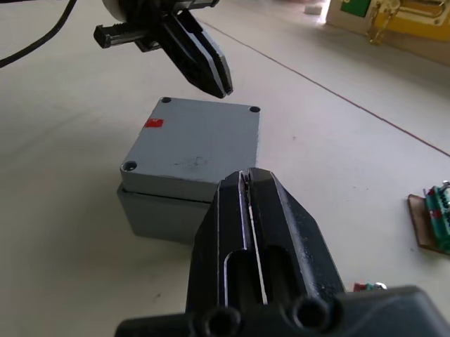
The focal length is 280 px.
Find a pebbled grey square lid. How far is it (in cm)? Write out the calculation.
Pixel: (193, 143)
Edges: (133, 144), (256, 156)
Size in pixels = sqrt((256 - 133)^2 + (156 - 144)^2) = 124 px
True size ≈ 6.8 cm
Depth = focal length * true size / size in pixels = 280 * 6.8 / 124 = 15.4 cm
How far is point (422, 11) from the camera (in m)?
0.357
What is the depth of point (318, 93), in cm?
30.0
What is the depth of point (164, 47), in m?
0.191
